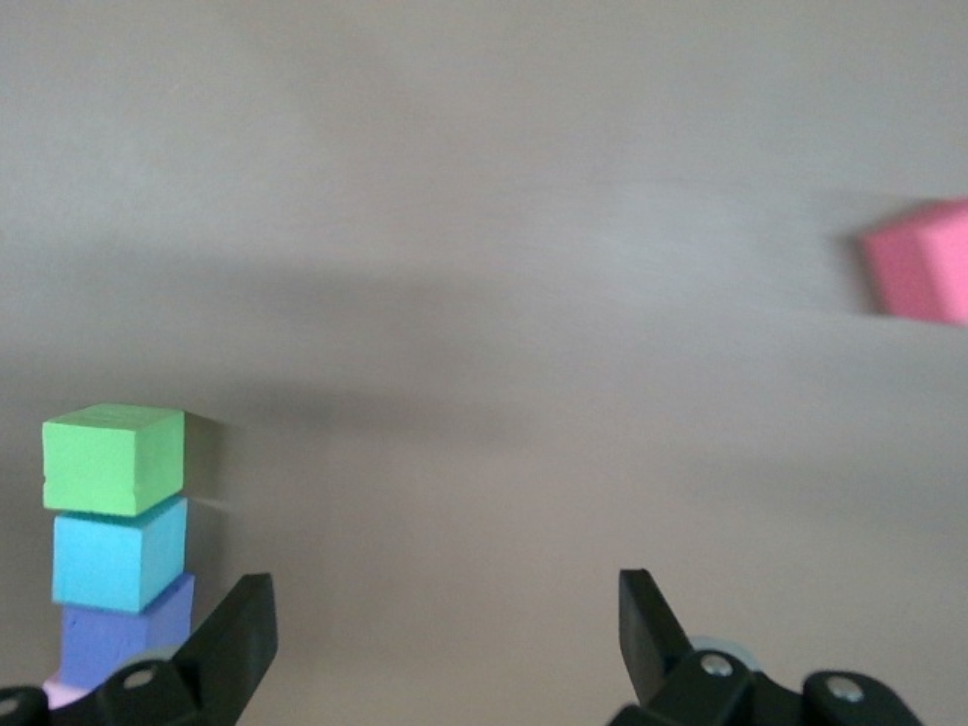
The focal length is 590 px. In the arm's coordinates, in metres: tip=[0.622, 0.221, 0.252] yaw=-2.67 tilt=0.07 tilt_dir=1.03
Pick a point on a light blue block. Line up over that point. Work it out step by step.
Light blue block: at (115, 563)
Going straight down, the gripper lands at: (489, 395)
Error right in the picture ~ -0.240 m
Error up in the picture ~ -0.097 m
Picture right, in the arm's axes = (cos(yaw), sin(yaw)) = (cos(-2.67), sin(-2.67)) = (-0.891, -0.454)
Picture up, in the arm's axes = (-sin(yaw), cos(yaw)) = (0.454, -0.891)
Move = error right * picture right + error up * picture up = -0.240 * (-0.891, -0.454) + (-0.097) * (0.454, -0.891) = (0.170, 0.195) m
Target = tip + move = (0.622, 0.221) + (0.170, 0.195) = (0.792, 0.416) m
Distance to move = sqrt(0.170**2 + 0.195**2) = 0.259 m
Lined up already (within 0.02 m)? 0.259 >= 0.02, so no
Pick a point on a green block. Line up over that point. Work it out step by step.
Green block: at (112, 454)
Going straight down, the gripper lands at: (489, 395)
Error right in the picture ~ -0.234 m
Error up in the picture ~ -0.023 m
Picture right, in the arm's axes = (cos(yaw), sin(yaw)) = (cos(-2.67), sin(-2.67)) = (-0.891, -0.454)
Picture up, in the arm's axes = (-sin(yaw), cos(yaw)) = (0.454, -0.891)
Move = error right * picture right + error up * picture up = -0.234 * (-0.891, -0.454) + (-0.023) * (0.454, -0.891) = (0.198, 0.127) m
Target = tip + move = (0.622, 0.221) + (0.198, 0.127) = (0.820, 0.348) m
Distance to move = sqrt(0.198**2 + 0.127**2) = 0.235 m
Lined up already (within 0.02 m)? 0.235 >= 0.02, so no
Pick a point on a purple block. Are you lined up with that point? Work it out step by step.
Purple block: at (99, 639)
Going straight down, the gripper lands at: (489, 395)
Error right in the picture ~ -0.255 m
Error up in the picture ~ -0.148 m
Picture right, in the arm's axes = (cos(yaw), sin(yaw)) = (cos(-2.67), sin(-2.67)) = (-0.891, -0.454)
Picture up, in the arm's axes = (-sin(yaw), cos(yaw)) = (0.454, -0.891)
Move = error right * picture right + error up * picture up = -0.255 * (-0.891, -0.454) + (-0.148) * (0.454, -0.891) = (0.160, 0.248) m
Target = tip + move = (0.622, 0.221) + (0.160, 0.248) = (0.782, 0.469) m
Distance to move = sqrt(0.160**2 + 0.248**2) = 0.295 m
Lined up (within 0.02 m)? 0.295 >= 0.02, so no
